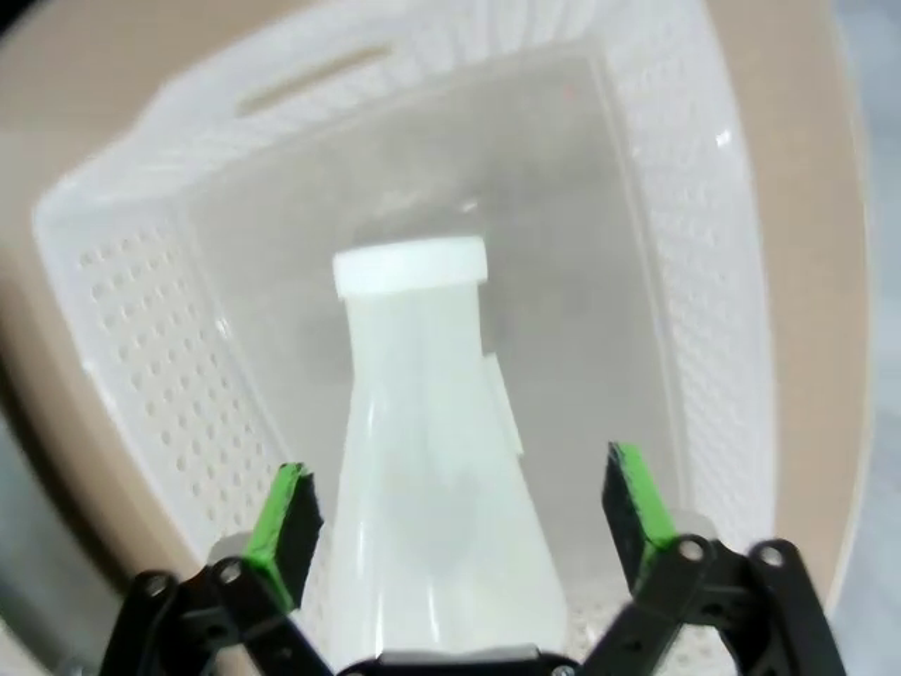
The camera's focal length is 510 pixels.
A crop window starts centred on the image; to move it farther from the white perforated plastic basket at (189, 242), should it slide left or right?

right

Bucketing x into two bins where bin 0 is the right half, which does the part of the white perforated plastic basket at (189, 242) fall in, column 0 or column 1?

column 1

